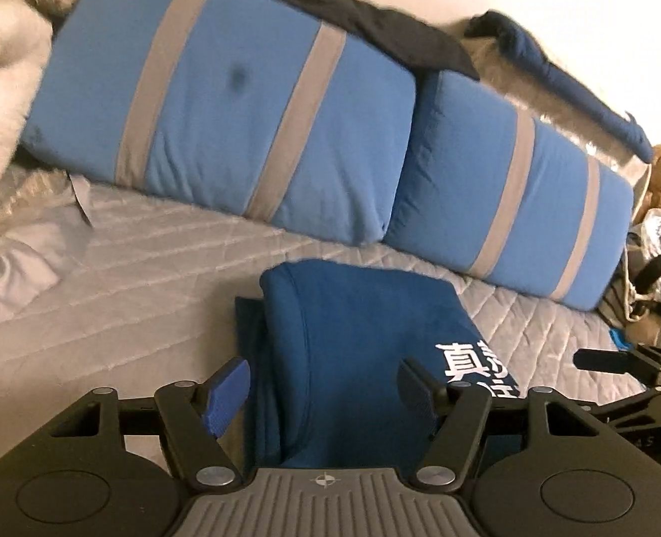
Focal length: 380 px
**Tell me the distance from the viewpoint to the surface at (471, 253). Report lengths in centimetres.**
~59.7 cm

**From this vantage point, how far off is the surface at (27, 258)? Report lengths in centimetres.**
~27.6 cm

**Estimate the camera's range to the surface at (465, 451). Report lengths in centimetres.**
~6.6 cm

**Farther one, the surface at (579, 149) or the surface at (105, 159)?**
the surface at (579, 149)

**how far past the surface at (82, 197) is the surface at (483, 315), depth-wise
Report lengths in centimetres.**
~16.2 cm

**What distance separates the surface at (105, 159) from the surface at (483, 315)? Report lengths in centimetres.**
~58.7 cm

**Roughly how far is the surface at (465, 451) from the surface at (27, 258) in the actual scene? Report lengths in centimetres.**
~38.4 cm

